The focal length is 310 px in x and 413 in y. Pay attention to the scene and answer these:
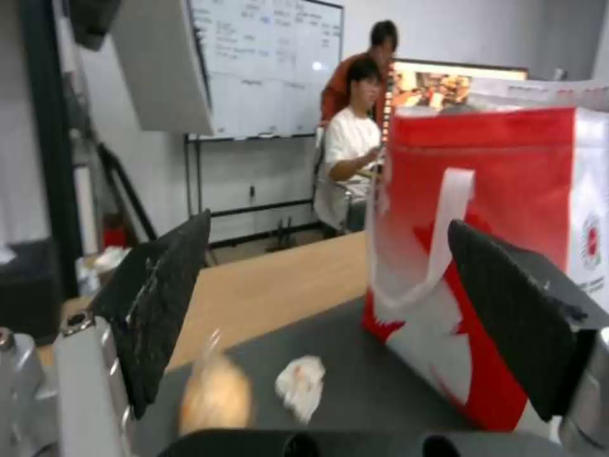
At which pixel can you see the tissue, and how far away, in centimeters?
(301, 383), 40.2 centimeters

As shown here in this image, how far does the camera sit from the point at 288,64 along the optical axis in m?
2.97

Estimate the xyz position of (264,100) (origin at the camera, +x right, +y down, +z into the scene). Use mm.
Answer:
(-368, -931, 2924)

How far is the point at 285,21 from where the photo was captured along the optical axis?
2849 mm

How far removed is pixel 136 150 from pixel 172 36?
1399 millimetres

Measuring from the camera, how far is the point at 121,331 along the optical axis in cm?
7.6

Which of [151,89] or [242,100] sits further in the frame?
[242,100]

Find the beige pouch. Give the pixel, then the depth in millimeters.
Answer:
(216, 394), 332 millimeters

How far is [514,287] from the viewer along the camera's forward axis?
8.9cm

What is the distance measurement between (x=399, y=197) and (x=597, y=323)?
0.914ft

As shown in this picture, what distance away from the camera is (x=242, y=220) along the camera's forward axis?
3132 millimetres

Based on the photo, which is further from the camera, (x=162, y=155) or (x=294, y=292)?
(x=162, y=155)

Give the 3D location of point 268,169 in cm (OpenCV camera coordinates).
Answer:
(-36.7, -48.5, 324.7)

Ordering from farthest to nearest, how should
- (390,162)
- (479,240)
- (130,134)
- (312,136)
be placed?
(312,136), (130,134), (390,162), (479,240)

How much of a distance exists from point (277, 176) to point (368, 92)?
4.506 ft

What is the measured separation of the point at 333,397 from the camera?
0.41 m

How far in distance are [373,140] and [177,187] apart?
5.599 feet

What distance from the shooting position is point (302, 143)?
11.177ft

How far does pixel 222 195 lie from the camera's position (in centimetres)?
301.4
